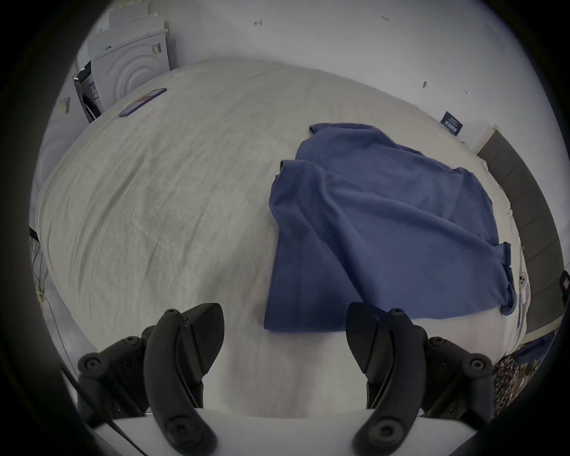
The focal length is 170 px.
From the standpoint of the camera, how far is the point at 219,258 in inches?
5.25

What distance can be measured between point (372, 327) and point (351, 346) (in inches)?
1.05

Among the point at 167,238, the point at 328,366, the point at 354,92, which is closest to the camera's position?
the point at 328,366

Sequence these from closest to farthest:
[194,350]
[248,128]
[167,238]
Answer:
[194,350] → [167,238] → [248,128]

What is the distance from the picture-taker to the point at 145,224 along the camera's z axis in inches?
5.34

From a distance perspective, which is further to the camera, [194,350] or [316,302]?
[316,302]

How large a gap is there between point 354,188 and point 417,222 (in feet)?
0.31

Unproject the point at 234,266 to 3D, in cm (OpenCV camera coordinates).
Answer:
(-4.2, 3.2, 13.2)

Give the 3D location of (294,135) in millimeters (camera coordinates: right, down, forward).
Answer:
(14, -134, 219)

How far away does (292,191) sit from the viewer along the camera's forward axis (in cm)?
16.1

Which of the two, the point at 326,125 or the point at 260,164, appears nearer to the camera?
the point at 260,164

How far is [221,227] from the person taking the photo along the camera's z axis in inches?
5.73

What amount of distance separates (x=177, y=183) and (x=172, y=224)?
53 mm

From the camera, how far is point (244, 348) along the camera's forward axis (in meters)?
0.10

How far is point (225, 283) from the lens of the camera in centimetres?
12.5

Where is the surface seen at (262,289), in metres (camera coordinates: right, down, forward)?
(-0.018, 0.048, 0.127)

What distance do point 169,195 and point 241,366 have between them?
17.8 cm

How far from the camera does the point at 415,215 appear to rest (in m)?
0.17

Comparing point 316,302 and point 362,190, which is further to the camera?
point 362,190

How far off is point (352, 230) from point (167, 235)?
0.18 metres

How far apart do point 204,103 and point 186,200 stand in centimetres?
25.1

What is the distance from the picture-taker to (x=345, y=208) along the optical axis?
0.550ft

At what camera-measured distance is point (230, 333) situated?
0.354ft
